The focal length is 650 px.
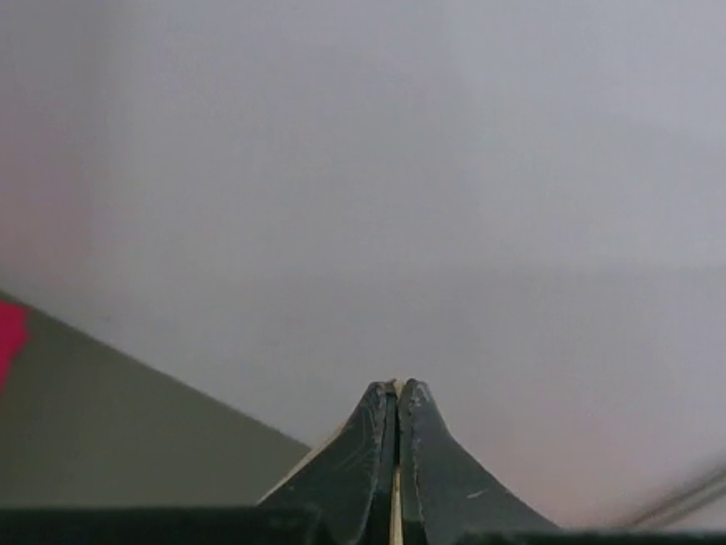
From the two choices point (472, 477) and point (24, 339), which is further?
point (24, 339)

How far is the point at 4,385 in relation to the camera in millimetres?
707

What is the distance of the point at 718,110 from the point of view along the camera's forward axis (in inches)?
24.85

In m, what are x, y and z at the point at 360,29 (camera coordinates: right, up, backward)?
(-0.002, 0.216, -0.594)

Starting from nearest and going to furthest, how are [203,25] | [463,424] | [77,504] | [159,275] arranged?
[203,25] < [77,504] < [159,275] < [463,424]

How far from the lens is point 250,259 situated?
2.437 ft

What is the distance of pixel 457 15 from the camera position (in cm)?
58.5

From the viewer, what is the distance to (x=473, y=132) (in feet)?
2.13

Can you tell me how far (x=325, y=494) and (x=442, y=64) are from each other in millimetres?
577

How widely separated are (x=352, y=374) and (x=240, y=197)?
28.5 cm

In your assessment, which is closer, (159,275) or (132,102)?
(132,102)

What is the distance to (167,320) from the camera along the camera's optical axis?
798 mm

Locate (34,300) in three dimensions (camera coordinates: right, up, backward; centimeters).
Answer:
(-38.6, -3.4, -77.9)

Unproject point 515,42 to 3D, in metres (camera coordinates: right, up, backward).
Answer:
(0.139, 0.208, -0.597)

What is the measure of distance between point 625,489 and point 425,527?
1071 millimetres

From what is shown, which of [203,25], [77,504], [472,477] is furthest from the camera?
[77,504]

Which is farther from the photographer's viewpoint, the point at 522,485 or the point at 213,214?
the point at 522,485

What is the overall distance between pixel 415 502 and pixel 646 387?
884 millimetres

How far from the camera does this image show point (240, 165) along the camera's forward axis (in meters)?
0.68

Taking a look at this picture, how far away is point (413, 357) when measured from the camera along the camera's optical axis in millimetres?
832

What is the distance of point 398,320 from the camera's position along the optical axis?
797 mm

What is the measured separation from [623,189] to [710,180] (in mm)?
92

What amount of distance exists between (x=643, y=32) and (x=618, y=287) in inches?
11.72
